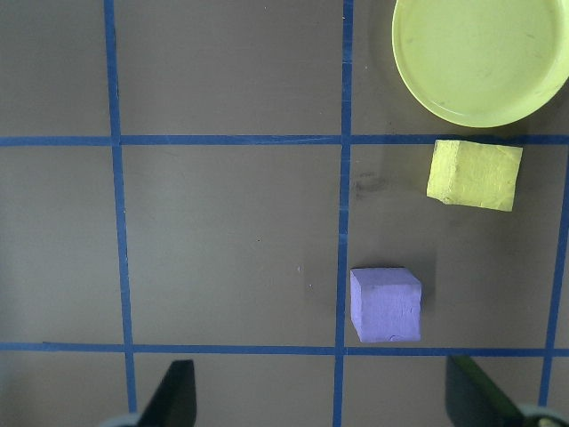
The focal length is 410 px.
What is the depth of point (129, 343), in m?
0.478
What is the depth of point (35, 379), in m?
0.490
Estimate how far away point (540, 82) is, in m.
0.408
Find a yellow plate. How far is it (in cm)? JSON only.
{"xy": [483, 62], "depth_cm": 41.1}
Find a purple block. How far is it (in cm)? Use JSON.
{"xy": [386, 294], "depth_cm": 39.5}
